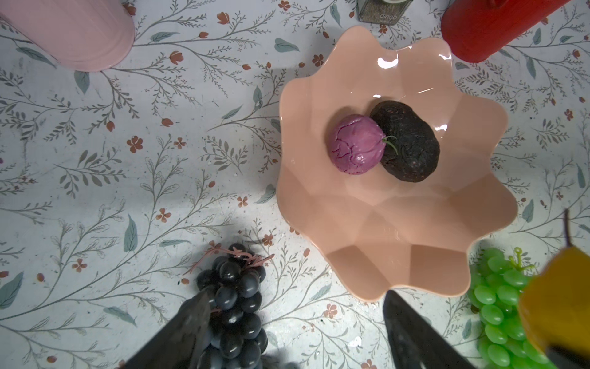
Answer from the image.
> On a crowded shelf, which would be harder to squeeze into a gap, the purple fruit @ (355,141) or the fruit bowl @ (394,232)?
The fruit bowl.
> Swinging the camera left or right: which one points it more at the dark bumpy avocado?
Right.
